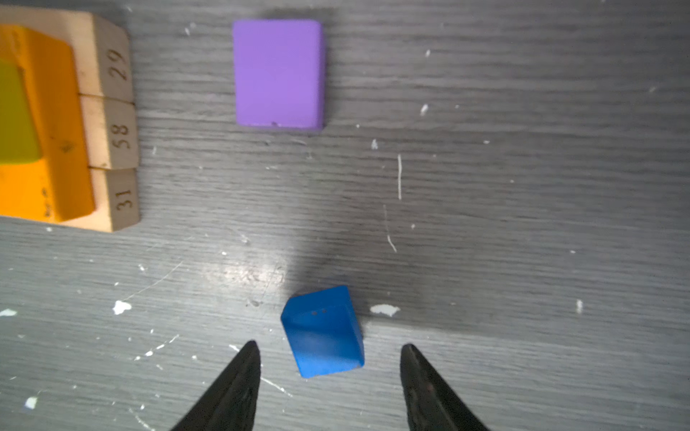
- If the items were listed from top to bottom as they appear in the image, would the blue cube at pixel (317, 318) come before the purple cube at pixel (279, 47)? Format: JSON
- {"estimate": "no"}
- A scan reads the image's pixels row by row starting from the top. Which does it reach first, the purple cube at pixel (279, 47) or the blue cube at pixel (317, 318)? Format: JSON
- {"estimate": "the purple cube"}
